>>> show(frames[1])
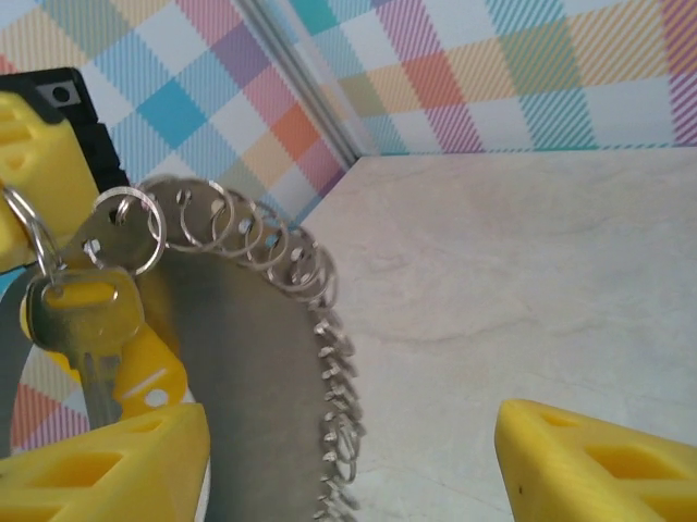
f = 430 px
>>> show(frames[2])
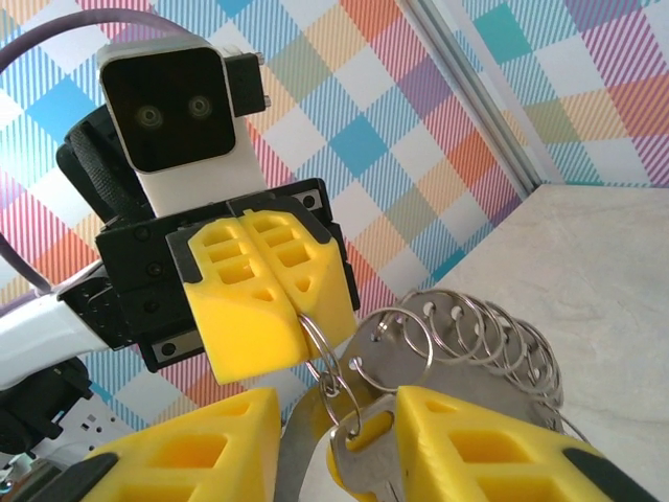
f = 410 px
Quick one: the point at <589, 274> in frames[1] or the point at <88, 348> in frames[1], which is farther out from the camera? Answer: Looks like the point at <589, 274> in frames[1].
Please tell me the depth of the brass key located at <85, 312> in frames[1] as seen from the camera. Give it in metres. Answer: Roughly 0.107 m.
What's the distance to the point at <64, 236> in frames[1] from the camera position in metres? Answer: Estimated at 0.112 m.
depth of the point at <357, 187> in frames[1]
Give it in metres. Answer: That's 0.832 m.
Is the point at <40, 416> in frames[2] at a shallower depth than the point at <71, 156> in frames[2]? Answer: No.
